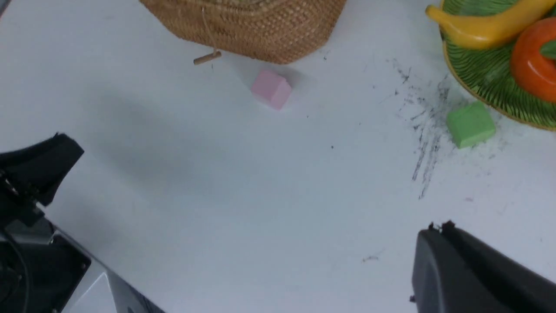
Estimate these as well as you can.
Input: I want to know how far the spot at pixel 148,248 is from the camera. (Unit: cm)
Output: Approximately 53.1cm
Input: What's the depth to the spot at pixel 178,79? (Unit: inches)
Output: Approximately 23.3in
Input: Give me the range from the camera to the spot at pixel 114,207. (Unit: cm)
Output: Approximately 56.8cm
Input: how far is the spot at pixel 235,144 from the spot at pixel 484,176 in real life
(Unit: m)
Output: Approximately 0.301m
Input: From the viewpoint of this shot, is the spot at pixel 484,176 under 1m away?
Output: Yep
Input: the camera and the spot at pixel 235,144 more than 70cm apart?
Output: Nope
